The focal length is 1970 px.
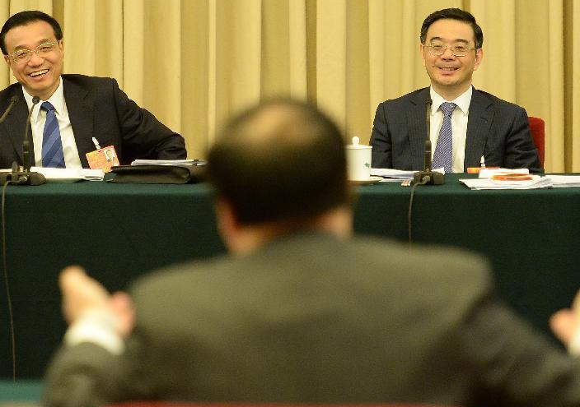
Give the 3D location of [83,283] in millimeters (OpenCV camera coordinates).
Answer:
(-246, 95, 2351)

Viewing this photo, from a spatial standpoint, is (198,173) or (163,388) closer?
(163,388)

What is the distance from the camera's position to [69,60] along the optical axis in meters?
10.2

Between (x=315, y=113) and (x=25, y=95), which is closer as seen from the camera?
(x=315, y=113)

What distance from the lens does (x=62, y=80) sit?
7.83m

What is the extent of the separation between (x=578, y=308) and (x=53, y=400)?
0.64 meters

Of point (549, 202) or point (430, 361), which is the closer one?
point (430, 361)

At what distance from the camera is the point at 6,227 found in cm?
526

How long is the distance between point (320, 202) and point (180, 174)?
3.88m

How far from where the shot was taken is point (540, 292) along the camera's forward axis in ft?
17.0

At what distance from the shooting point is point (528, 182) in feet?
18.0

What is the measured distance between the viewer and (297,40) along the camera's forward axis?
33.7 feet

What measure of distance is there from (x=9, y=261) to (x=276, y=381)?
3.46 meters

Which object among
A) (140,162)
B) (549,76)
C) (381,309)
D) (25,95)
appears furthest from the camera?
(549,76)

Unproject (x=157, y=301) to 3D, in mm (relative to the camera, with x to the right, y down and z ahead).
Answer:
(-130, 96, 1937)

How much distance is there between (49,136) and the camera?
7500 millimetres

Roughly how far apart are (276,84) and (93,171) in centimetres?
413

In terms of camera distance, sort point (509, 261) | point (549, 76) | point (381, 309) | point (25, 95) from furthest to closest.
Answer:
point (549, 76), point (25, 95), point (509, 261), point (381, 309)

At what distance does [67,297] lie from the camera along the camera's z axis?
2.35 meters

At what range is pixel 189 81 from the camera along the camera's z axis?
10.5m

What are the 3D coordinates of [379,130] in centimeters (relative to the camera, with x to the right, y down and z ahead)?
(36, -29, 791)

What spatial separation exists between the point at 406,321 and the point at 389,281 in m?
0.05

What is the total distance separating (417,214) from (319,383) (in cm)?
344
